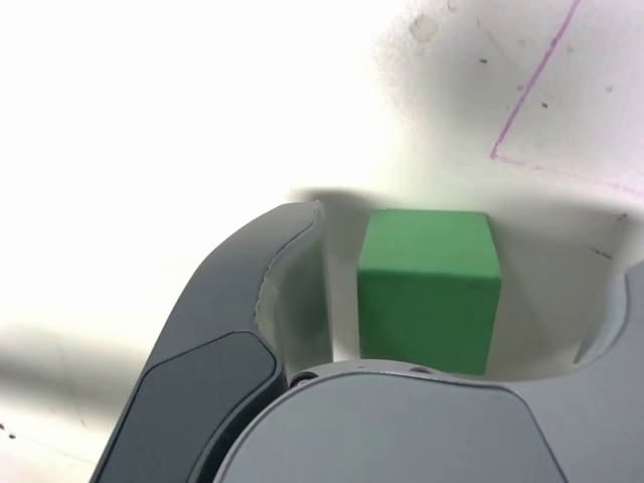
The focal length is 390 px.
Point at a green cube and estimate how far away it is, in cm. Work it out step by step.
Location: (428, 266)
Edges: (357, 288), (498, 294)
Apparent size = sqrt((498 - 357)^2 + (294 - 288)^2) = 141 px
Physical size ≈ 3.9 cm
Depth = focal length * physical size / apparent size = 390 * 3.9 / 141 = 10.8 cm
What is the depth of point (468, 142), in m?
0.127
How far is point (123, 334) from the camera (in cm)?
22.4
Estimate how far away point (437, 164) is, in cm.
13.3
